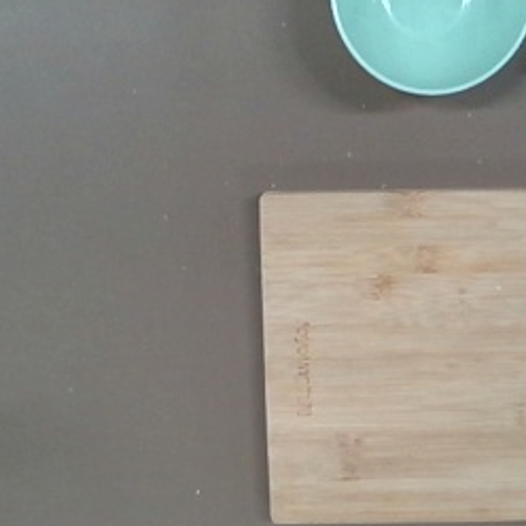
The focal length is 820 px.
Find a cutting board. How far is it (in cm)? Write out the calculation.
Position in the image: (512, 353)
Edge pixels: (485, 189), (489, 519)
Apparent span = √((489 − 485)² + (519 − 189)²) = 330 px
Physical span ≈ 23.8 cm
Depth = focal length × physical span / apparent span = 820 × 23.8 / 330 = 59.1 cm
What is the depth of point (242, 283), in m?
0.563
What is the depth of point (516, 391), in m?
0.569
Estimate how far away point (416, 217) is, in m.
0.541
